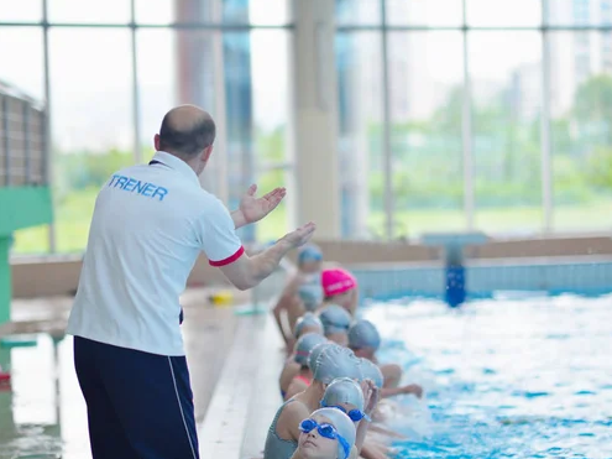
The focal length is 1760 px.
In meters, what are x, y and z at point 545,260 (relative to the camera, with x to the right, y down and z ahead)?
(2.85, 0.37, 20.96)

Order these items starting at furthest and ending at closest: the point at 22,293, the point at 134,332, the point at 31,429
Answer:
the point at 22,293
the point at 31,429
the point at 134,332

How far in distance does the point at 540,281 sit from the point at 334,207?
4.19 meters

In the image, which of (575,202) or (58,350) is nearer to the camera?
(58,350)

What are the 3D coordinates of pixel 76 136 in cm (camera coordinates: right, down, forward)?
(-316, -127, 2424)

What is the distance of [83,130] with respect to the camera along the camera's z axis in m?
24.2

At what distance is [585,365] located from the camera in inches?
508

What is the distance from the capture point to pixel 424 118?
2539 centimetres

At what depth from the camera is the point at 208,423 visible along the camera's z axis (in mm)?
8817

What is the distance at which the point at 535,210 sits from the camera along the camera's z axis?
25.6 meters

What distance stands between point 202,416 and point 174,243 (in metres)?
5.05

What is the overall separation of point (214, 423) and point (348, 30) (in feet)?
52.6

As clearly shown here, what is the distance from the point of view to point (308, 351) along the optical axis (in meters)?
8.12

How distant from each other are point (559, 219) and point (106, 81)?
6854 mm

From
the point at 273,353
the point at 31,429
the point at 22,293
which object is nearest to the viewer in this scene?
the point at 31,429

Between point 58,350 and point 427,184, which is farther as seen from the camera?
point 427,184

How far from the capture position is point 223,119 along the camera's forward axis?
24293mm

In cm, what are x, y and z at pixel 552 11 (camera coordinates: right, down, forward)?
(351, -311, 2515)

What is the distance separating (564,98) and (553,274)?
5.47 m

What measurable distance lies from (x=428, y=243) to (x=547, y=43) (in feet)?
13.2

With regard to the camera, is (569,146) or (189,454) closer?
(189,454)

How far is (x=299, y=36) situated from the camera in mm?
23825

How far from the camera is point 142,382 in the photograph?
4.44 metres
